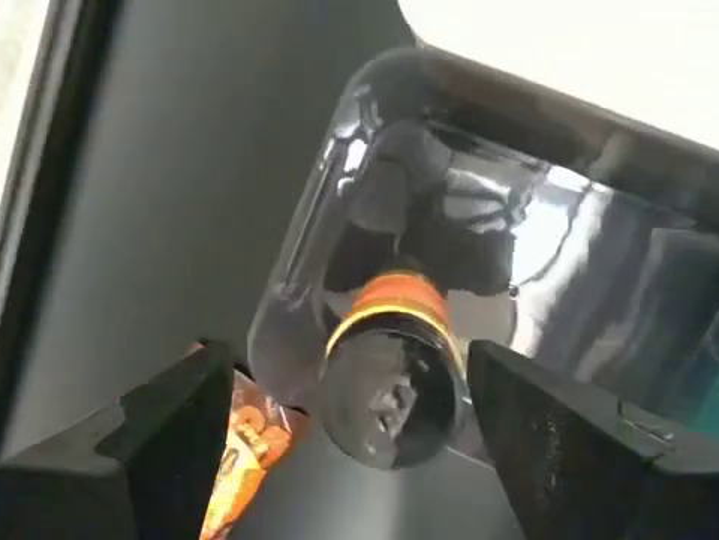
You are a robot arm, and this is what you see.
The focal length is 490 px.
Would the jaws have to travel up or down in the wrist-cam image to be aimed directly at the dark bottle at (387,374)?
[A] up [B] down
[B] down
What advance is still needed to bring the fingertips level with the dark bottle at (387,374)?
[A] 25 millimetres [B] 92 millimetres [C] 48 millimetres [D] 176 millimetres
[A] 25 millimetres
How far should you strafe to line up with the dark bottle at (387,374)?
12 millimetres to the right.
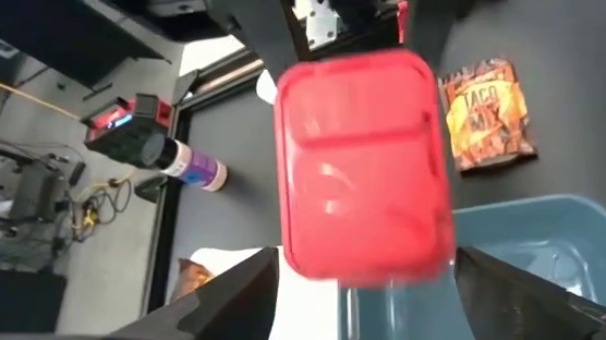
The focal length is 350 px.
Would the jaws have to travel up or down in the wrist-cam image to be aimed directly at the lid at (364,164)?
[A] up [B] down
[A] up
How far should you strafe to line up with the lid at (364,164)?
2 millimetres to the left.
